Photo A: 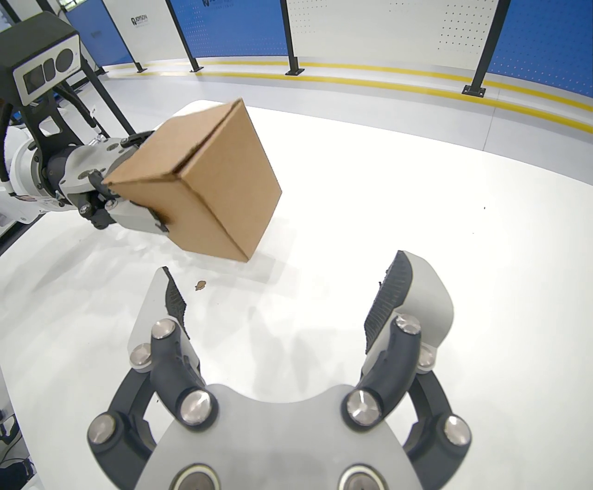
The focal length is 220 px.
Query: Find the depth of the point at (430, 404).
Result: 2.9 in.
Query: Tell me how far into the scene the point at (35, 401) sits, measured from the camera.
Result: 8.7 in.
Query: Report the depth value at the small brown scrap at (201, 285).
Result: 10.2 in.
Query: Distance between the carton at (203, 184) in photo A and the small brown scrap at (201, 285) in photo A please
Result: 6.0 in.
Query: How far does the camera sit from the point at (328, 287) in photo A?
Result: 9.1 in.
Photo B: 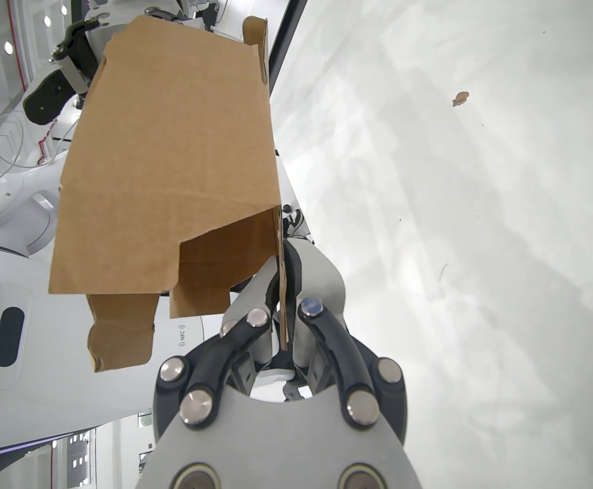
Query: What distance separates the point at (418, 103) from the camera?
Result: 8.6 in.
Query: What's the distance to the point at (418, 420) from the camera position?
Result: 8.5 in.
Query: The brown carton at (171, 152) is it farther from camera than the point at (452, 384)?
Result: Nope.
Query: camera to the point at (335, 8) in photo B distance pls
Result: 12.7 in.
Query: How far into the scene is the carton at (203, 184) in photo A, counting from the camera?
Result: 5.4 in.
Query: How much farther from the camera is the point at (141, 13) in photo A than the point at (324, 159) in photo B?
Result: 81.1 in.
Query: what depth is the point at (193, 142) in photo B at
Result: 3.9 in.
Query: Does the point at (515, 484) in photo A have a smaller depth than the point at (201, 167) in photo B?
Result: Nope.
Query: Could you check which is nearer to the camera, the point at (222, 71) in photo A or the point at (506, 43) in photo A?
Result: The point at (506, 43) in photo A.
